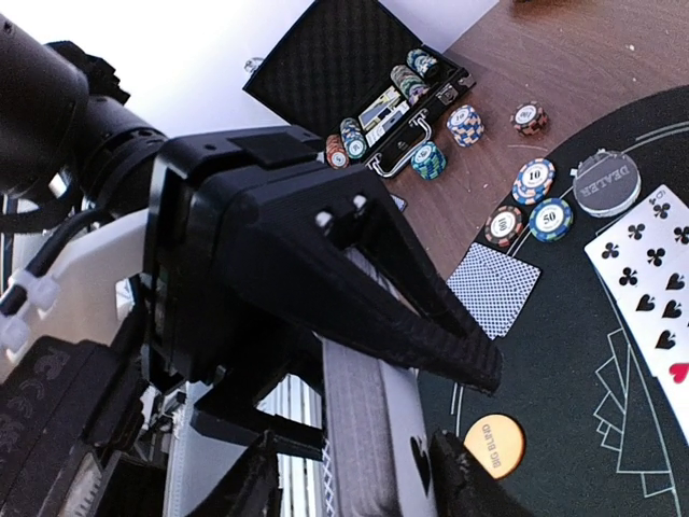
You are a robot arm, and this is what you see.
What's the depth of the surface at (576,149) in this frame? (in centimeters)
28.4 centimeters from the camera.

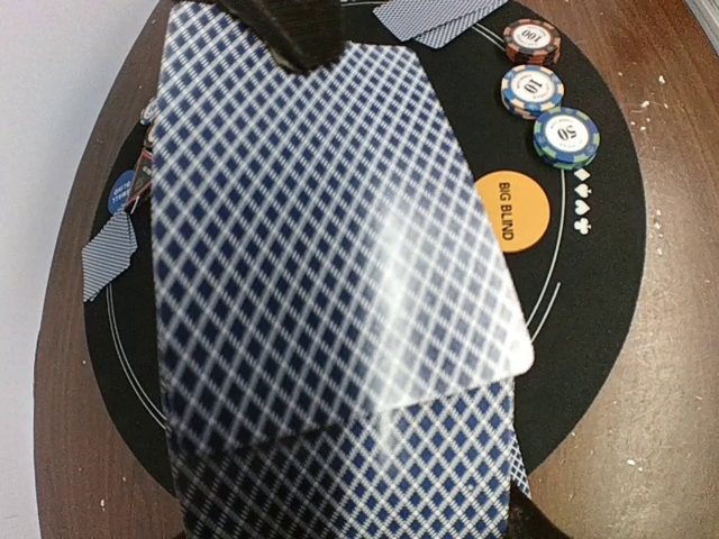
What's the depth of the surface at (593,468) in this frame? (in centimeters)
15.5 centimeters from the camera.

